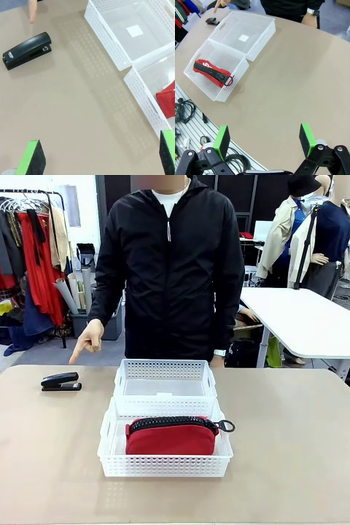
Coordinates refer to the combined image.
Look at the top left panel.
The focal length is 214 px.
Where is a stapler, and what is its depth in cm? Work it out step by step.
Pixel: (27, 50)
Endpoints: (3, 61), (51, 39)
Span in pixels = √((51 − 3)² + (61 − 39)²) = 53 px
Actual span ≈ 11.8 cm
Distance from the camera = focal length × actual span / span in pixels = 214 × 11.8 / 53 = 47.6 cm
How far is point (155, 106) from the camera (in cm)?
46.6
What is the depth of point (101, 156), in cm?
46.3
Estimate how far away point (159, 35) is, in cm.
66.6
